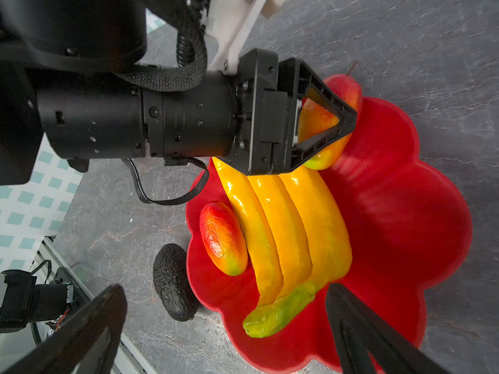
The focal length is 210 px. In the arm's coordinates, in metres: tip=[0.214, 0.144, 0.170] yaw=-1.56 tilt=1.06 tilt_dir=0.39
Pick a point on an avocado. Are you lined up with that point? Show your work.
Avocado: at (173, 282)
Spot straight below the gripper: (268, 297)
Error right in the image ≈ -0.154 m
Error up in the image ≈ 0.016 m
Image right, in the arm's axes = (cos(yaw), sin(yaw)) = (cos(-1.56), sin(-1.56)) = (0.011, -1.000)
Image up, in the arm's axes = (-sin(yaw), cos(yaw)) = (1.000, 0.011)
Move = error right · image right + error up · image up = -0.154 · (0.011, -1.000) + 0.016 · (1.000, 0.011) = (0.014, 0.154) m
New position = tip + move = (0.214, 0.144) + (0.014, 0.154) = (0.228, 0.298) m
Distance to move = √(0.014² + 0.154²) = 0.155 m
Lined up (within 0.02 m)? 0.155 ≥ 0.02, so no
